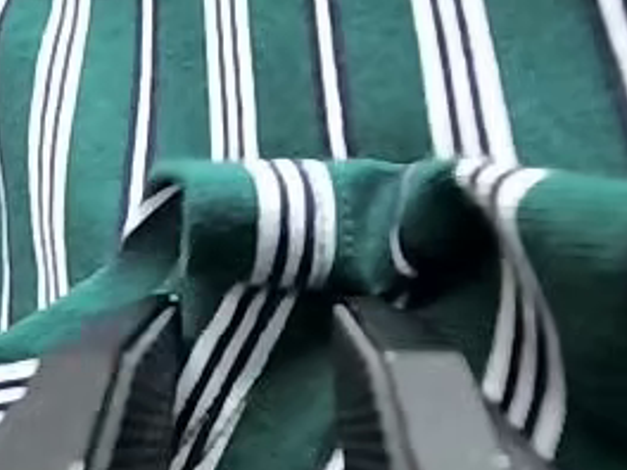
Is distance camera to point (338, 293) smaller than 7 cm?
Nope

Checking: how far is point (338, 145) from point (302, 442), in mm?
48 mm

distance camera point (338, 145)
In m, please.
0.12 m

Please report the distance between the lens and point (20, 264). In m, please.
0.15 m

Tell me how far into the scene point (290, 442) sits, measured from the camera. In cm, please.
10 cm

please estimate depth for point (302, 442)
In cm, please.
9 cm

